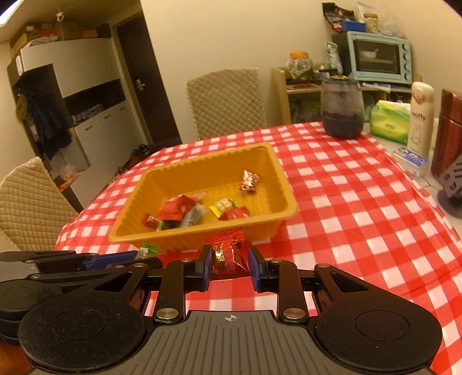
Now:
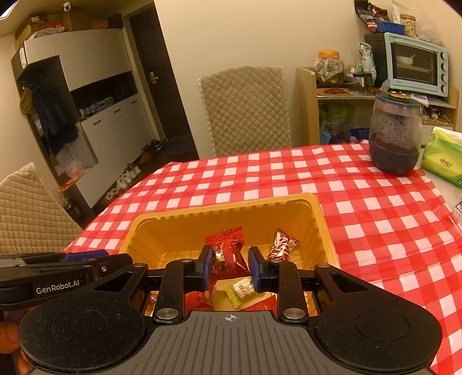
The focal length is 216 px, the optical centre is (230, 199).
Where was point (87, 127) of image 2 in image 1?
[79, 132]
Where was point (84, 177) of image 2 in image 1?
[78, 180]
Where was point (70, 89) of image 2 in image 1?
[63, 96]
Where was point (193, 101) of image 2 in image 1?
[179, 103]
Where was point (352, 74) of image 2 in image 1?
[318, 70]
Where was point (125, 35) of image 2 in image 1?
[113, 44]
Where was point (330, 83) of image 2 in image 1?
[301, 80]
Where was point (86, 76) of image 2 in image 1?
[77, 83]
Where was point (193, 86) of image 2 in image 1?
[179, 88]
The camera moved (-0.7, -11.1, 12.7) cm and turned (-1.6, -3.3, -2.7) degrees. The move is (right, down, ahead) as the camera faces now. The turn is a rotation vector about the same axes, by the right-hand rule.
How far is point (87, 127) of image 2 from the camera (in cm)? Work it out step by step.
Match in image 1: (79, 132)
Lens distortion: too large to triangulate
Depth by eye ≈ 179.7 cm
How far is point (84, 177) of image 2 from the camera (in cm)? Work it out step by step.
Match in image 1: (78, 180)
Lens distortion: too large to triangulate
Depth by eye ≈ 181.0 cm
